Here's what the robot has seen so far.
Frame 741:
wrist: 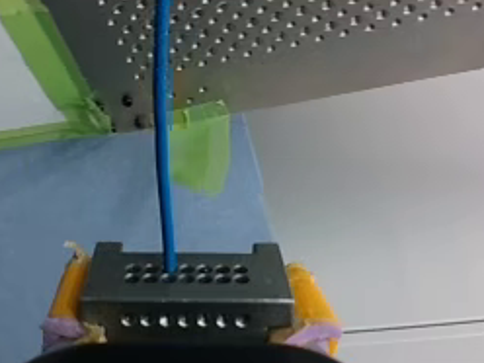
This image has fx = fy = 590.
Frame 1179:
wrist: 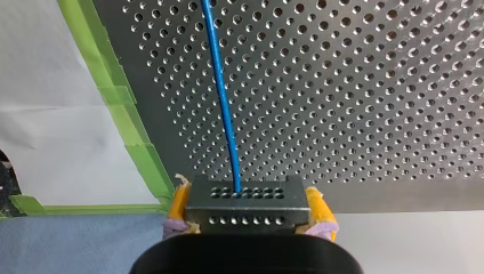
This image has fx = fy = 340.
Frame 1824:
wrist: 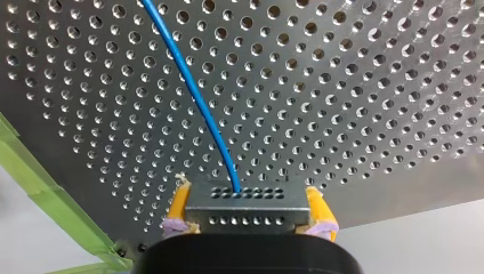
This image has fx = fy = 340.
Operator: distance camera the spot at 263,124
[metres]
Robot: Approx. 0.292 meters
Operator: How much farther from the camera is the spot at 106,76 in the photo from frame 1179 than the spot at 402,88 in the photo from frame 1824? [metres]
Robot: 0.137 meters
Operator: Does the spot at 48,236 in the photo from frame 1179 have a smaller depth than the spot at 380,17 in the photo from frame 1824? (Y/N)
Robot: N
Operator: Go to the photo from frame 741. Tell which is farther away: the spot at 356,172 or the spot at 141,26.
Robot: The spot at 356,172
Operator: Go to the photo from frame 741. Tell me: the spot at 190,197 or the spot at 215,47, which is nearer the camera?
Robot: The spot at 215,47
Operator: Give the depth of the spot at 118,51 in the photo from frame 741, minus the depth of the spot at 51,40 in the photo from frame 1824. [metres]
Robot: 0.244 meters
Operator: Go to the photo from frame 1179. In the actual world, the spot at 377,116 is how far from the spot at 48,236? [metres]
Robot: Approx. 0.654 meters
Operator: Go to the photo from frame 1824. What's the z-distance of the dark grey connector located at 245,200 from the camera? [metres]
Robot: Approx. 0.114 meters
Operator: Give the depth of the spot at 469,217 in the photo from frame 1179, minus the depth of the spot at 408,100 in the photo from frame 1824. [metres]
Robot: 0.191 meters
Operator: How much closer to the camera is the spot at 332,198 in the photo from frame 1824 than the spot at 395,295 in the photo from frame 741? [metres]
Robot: 0.565 meters
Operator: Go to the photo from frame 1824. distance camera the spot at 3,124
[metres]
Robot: Approx. 0.306 meters
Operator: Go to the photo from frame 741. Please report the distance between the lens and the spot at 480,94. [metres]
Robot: Approx. 1.049 meters
